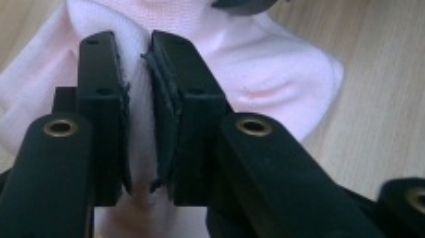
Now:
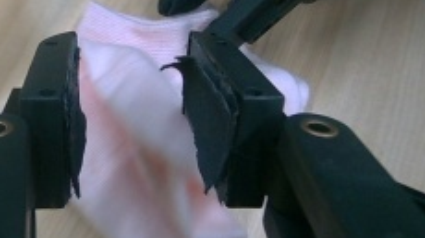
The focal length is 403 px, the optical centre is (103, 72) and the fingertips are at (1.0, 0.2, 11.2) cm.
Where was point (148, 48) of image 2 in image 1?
[158, 21]
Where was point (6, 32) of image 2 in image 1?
[2, 7]
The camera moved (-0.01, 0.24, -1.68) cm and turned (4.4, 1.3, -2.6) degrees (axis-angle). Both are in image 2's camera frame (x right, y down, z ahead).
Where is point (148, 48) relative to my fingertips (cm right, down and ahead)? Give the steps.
Same point in image 1: (158, 21)
Lens distortion: small
With the camera's turn undone = (158, 21) rotated by (-4.4, -1.3, 2.6) degrees = (150, 55)
Shift in y = 55 − 48 = 7 px, too small to triangulate
Estimated depth ≈ 17.1 cm
Right of the camera = (x − centre x) × depth / focal length = (148 − 103) × 17.1 / 403 = 1.9 cm
Down from the camera = (y − centre y) × depth / focal length = (48 − 72) × 17.1 / 403 = -1.0 cm
Offset = (right, down, depth) − fingertips = (1.9, -1.0, 17.1) − (1.0, 0.2, 11.2) = (0.9, -1.2, 5.9) cm
Between the fingers? no
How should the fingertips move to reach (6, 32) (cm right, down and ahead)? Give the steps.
Same point in image 1: (2, 7)
Lens distortion: small
With the camera's turn undone = (2, 7) rotated by (-4.4, -1.3, 2.6) degrees = (-4, 33)
Shift in x = -4 − 6 = -10 px
Pixels from centre = -4 − 103 = -107 px
Depth = (focal length × move right − pixels from centre × move ahead) / shift = (403 × (-0.01) − (-107) × (-1.68)) / (-10) = (-4.03 − 179.76) / (-10) = -183.79 / (-10) = 18.4 cm
Right of the camera = (x − centre x) × depth / focal length = (6 − 103) × 18.4 / 403 = -4.4 cm
Down from the camera = (y − centre y) × depth / focal length = (32 − 72) × 18.4 / 403 = -1.8 cm
Offset = (right, down, depth) − fingertips = (-4.4, -1.8, 18.4) − (1.0, 0.2, 11.2) = (-5.4, -2.0, 7.2) cm
Between the fingers? no
